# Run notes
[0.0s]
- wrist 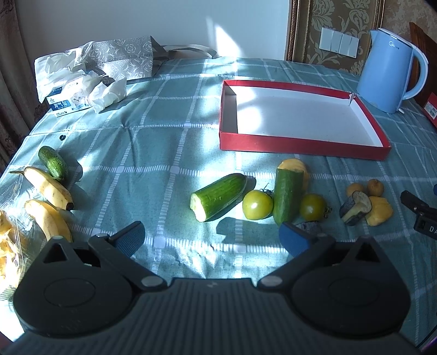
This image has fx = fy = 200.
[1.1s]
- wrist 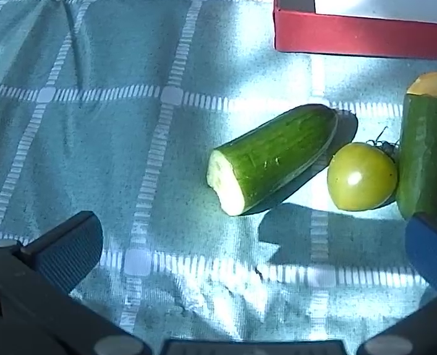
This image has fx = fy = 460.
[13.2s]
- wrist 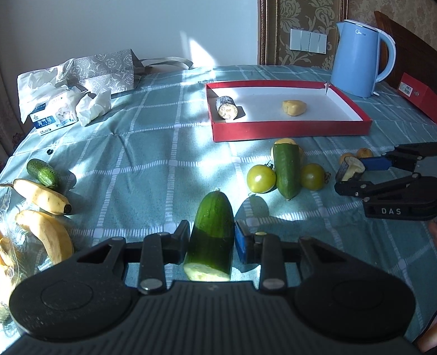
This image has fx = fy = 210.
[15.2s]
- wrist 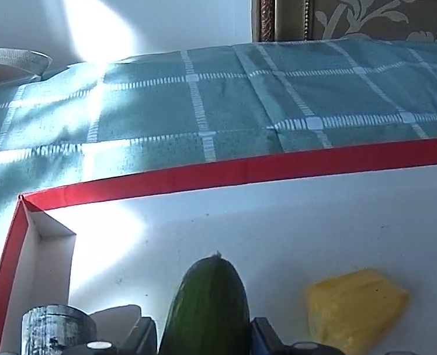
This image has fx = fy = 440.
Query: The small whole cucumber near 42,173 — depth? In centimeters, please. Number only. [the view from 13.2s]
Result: 24.3
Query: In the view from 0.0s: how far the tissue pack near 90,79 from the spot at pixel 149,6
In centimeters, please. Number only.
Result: 43.2
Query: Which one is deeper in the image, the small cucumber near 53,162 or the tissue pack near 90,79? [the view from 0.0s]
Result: tissue pack
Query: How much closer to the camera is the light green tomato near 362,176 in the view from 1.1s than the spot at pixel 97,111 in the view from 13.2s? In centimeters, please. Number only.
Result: 18.3
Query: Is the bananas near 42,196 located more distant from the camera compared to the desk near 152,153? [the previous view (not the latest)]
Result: No
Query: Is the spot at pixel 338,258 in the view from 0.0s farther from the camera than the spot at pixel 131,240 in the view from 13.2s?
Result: No
